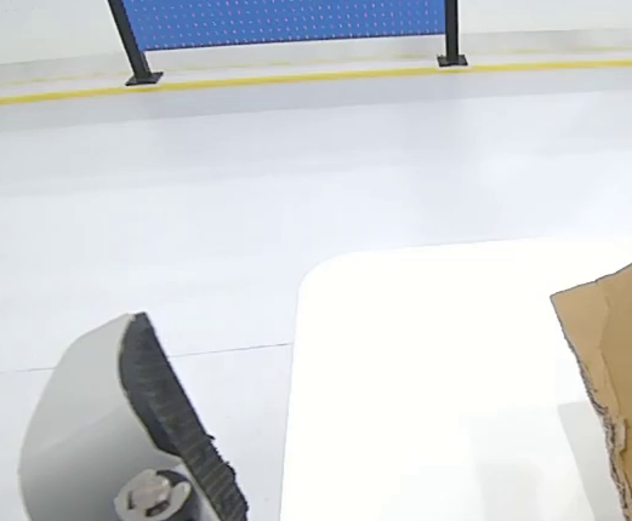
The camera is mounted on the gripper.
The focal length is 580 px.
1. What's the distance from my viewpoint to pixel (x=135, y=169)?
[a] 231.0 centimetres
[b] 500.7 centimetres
a
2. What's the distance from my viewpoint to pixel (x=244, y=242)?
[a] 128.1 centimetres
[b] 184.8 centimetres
b
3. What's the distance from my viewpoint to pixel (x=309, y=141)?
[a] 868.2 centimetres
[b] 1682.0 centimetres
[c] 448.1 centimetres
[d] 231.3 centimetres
d
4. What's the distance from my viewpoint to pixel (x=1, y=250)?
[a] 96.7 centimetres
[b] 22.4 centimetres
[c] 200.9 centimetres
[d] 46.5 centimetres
c
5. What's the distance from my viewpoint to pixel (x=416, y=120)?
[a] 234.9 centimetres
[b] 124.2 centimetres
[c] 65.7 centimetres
a
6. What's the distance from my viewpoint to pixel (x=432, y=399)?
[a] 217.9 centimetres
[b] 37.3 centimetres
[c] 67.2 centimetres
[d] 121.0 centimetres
b
